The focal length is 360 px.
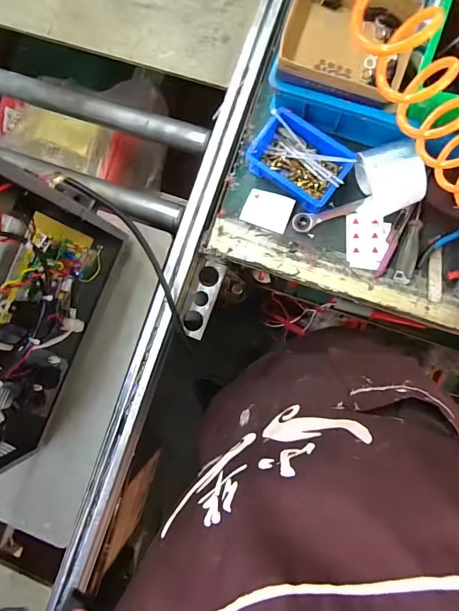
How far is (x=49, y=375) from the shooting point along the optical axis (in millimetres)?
627

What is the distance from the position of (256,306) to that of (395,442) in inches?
42.23

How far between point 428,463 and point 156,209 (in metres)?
0.58

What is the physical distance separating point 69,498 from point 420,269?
73.5cm

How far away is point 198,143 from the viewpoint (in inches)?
26.45

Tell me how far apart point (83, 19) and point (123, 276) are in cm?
47.6

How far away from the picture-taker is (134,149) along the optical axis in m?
0.84

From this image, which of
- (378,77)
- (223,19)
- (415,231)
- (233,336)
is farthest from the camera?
(233,336)

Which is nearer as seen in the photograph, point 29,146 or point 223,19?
point 223,19

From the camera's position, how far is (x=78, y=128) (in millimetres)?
808

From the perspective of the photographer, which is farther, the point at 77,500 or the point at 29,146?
the point at 29,146

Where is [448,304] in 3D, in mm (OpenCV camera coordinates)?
(349, -1, 574)

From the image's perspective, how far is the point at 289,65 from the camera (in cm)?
52.3

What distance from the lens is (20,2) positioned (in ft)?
2.33

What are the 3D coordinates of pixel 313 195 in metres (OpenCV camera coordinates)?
(0.136, -0.178, 0.581)

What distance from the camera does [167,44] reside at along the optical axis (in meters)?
0.65

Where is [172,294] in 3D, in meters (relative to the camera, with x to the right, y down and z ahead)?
(-0.102, -0.019, 0.643)

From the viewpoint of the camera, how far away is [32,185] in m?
0.38

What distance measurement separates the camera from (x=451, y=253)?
57.5 cm

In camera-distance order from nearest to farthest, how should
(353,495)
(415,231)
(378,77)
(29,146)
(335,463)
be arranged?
(353,495), (335,463), (378,77), (415,231), (29,146)

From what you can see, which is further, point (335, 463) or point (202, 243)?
point (202, 243)

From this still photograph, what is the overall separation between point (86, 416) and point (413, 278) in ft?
2.02

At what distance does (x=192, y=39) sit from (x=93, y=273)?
461 millimetres
